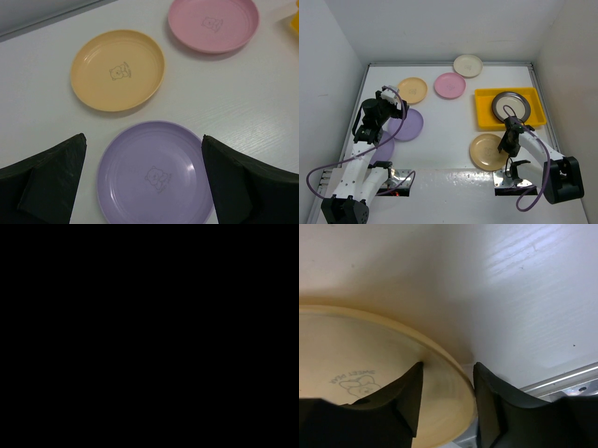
What's the straight distance from the yellow-orange plate located at x=117, y=70 over to the pink plate located at x=212, y=21, in inches? Reply in plain English.
Answer: Approximately 9.7 inches.
How much distance separates the camera from the yellow-orange plate located at x=117, y=70, in inches? Reply in plain English.
Answer: Somewhere near 16.9 inches.
distance from camera to the pink plate located at x=212, y=21, in inches? Reply in plain English.
Answer: Around 17.9 inches.
Is it the spot at pixel x=33, y=113 or the spot at pixel x=108, y=170 that's farther from the camera? Reply in plain English.
Answer: Probably the spot at pixel x=33, y=113.
camera distance: the spot at pixel x=225, y=150 less than the spot at pixel x=46, y=131? (Y/N)
Answer: Y
Can you tell how much farther the camera is from the spot at pixel x=131, y=124 than from the spot at pixel x=238, y=199, in inches? Reply in plain English.
Answer: 11.7 inches farther.
How far from the camera would you say the spot at pixel x=134, y=91 is, in inches? Reply in plain English.
Answer: I'd say 15.9 inches.
